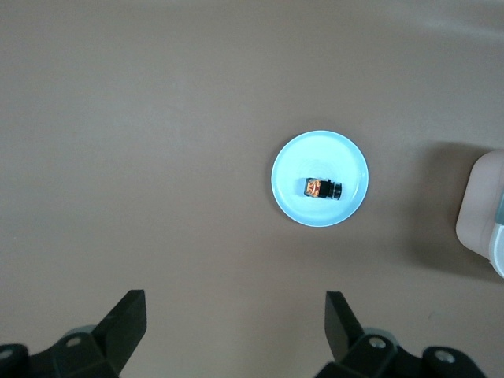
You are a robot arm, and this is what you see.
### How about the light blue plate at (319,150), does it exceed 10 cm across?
Yes.

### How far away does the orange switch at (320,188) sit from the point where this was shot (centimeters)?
Around 57.4 cm.

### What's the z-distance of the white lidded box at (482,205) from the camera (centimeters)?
Around 52.1 cm.

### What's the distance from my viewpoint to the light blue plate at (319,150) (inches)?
Around 23.4 in.

